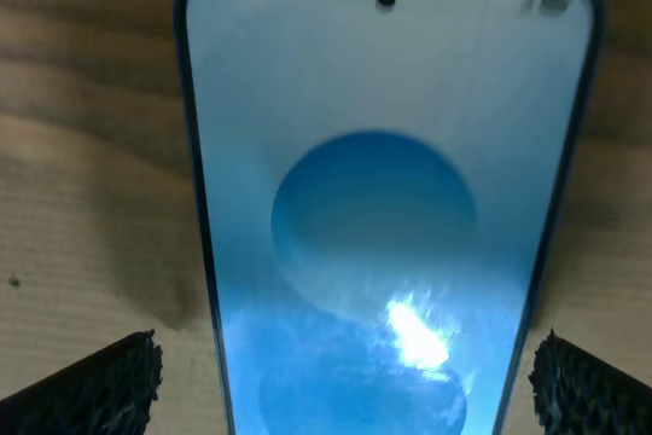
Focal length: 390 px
From the tips of the fingers, how far forward along the approach axis is the phone (cm)? -> 0.6 centimeters.
Give the two-axis move, ignoring depth, that centers the gripper on the phone. (in cm) -> Right 0.8 centimeters; up 5.7 centimeters.
